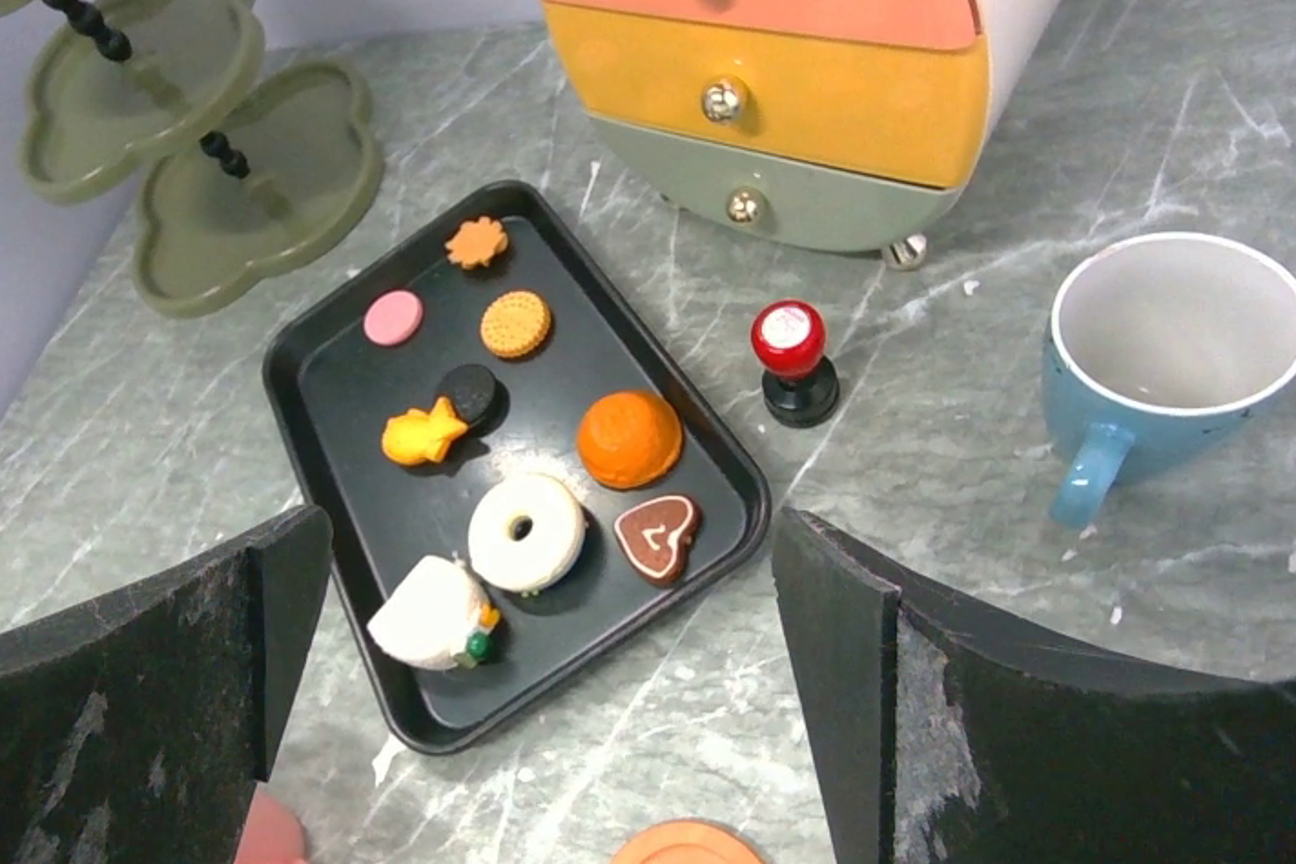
### From this vantage point, how far off is the black tray at [341, 383], in centimetres?
57.4

### The orange cookie at [518, 319] — how wide is it in reality, in centimetres?
4.7

### Give me the range from the camera to the orange cookie at [518, 319]. Answer in centimetres.
52.8

